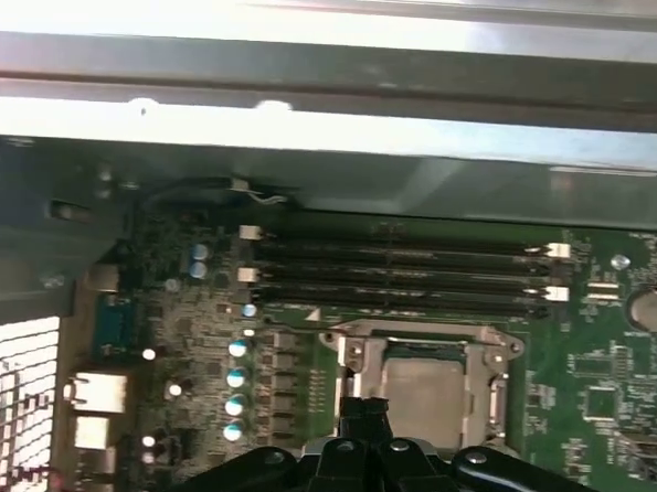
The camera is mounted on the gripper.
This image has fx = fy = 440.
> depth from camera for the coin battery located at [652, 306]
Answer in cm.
21.3cm
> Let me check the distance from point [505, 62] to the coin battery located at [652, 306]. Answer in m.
0.201m
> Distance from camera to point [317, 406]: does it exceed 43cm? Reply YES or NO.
NO
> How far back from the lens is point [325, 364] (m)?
0.221m
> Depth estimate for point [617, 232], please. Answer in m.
0.219m
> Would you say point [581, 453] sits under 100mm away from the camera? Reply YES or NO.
NO
